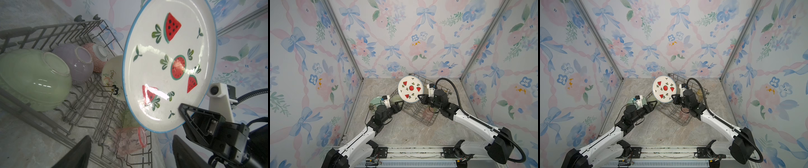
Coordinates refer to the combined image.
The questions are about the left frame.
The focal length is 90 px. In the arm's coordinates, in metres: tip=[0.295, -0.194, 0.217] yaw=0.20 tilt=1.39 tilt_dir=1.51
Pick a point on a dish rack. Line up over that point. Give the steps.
Dish rack: pixel (92, 101)
Going straight down, the gripper lands at: (41, 163)
Gap right in the image ≈ 0.057 m
Gap up in the image ≈ 0.162 m
Image right, in the arm's axes = (cos(yaw), sin(yaw)) = (cos(0.20), sin(0.20)) = (0.980, 0.199)
Image up, in the arm's axes = (-sin(yaw), cos(yaw)) = (-0.199, 0.980)
Move = gap right · image right + gap up · image up = 0.057 · (0.980, 0.199) + 0.162 · (-0.199, 0.980) = (0.024, 0.170) m
Target = tip + move = (0.295, -0.194) + (0.024, 0.170) = (0.319, -0.024) m
Length of the move = √(0.024² + 0.170²) = 0.172 m
Lined up before moving (within 0.02 m)? 0.172 ≥ 0.02, so no
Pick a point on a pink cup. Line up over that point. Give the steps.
Pink cup: pixel (130, 141)
Going straight down, the gripper lands at: (41, 163)
Gap right in the image ≈ 0.199 m
Gap up in the image ≈ 0.071 m
Image right, in the arm's axes = (cos(yaw), sin(yaw)) = (cos(0.20), sin(0.20)) = (0.980, 0.199)
Image up, in the arm's axes = (-sin(yaw), cos(yaw)) = (-0.199, 0.980)
Move = gap right · image right + gap up · image up = 0.199 · (0.980, 0.199) + 0.071 · (-0.199, 0.980) = (0.181, 0.109) m
Target = tip + move = (0.295, -0.194) + (0.181, 0.109) = (0.476, -0.085) m
Length of the move = √(0.181² + 0.109²) = 0.211 m
Lined up before moving (within 0.02 m)? 0.211 ≥ 0.02, so no
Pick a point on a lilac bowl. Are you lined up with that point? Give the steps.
Lilac bowl: pixel (78, 64)
Going straight down, the gripper lands at: (41, 163)
Gap right in the image ≈ -0.052 m (measured parallel to the ground, though from here the point appears right of the landing spot)
Gap up in the image ≈ 0.178 m
Image right, in the arm's axes = (cos(yaw), sin(yaw)) = (cos(0.20), sin(0.20)) = (0.980, 0.199)
Image up, in the arm's axes = (-sin(yaw), cos(yaw)) = (-0.199, 0.980)
Move = gap right · image right + gap up · image up = -0.052 · (0.980, 0.199) + 0.178 · (-0.199, 0.980) = (-0.086, 0.164) m
Target = tip + move = (0.295, -0.194) + (-0.086, 0.164) = (0.209, -0.030) m
Length of the move = √((-0.086)² + 0.164²) = 0.185 m
Lined up (within 0.02 m)? 0.185 ≥ 0.02, so no
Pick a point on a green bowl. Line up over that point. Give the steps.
Green bowl: pixel (33, 78)
Going straight down, the gripper lands at: (41, 163)
Gap right in the image ≈ -0.092 m
Gap up in the image ≈ 0.079 m
Image right, in the arm's axes = (cos(yaw), sin(yaw)) = (cos(0.20), sin(0.20)) = (0.980, 0.199)
Image up, in the arm's axes = (-sin(yaw), cos(yaw)) = (-0.199, 0.980)
Move = gap right · image right + gap up · image up = -0.092 · (0.980, 0.199) + 0.079 · (-0.199, 0.980) = (-0.106, 0.059) m
Target = tip + move = (0.295, -0.194) + (-0.106, 0.059) = (0.189, -0.135) m
Length of the move = √((-0.106)² + 0.059²) = 0.121 m
Lined up before moving (within 0.02 m)? 0.121 ≥ 0.02, so no
